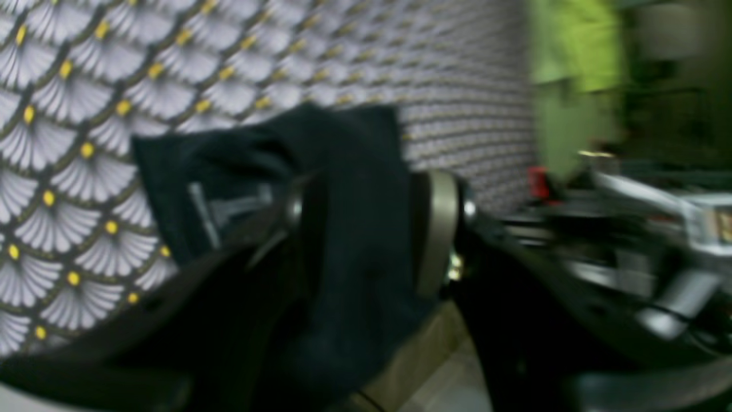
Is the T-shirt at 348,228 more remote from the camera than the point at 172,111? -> yes
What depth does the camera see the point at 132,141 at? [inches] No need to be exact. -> about 6 in
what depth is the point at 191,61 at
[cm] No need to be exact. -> about 18 cm
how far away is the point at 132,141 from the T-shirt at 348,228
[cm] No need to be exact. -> about 14 cm
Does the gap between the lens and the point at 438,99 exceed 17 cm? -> yes
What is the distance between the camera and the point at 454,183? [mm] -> about 97 mm
